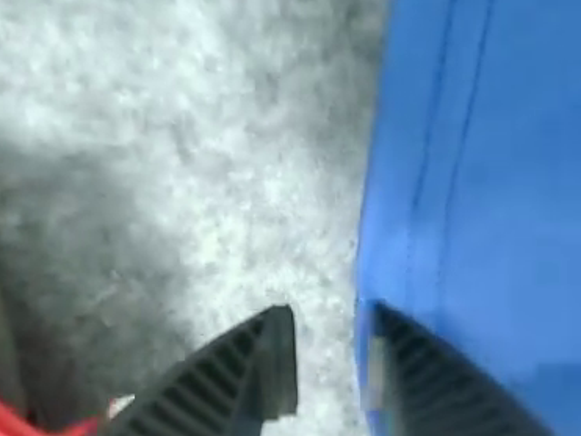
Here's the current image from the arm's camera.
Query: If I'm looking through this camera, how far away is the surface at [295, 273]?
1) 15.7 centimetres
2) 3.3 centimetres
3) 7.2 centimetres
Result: 1)
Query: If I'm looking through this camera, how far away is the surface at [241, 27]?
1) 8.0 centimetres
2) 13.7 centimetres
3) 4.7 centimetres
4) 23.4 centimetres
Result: 2)
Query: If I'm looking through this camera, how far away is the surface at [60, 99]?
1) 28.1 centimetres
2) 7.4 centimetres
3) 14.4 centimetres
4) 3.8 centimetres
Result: 3)
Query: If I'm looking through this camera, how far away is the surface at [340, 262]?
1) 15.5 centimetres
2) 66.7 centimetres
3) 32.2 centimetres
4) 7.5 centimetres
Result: 1)
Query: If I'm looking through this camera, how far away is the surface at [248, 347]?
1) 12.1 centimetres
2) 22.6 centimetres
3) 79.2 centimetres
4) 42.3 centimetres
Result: 1)
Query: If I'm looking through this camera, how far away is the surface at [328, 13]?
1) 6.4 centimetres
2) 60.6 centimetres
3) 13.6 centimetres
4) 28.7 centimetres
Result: 3)
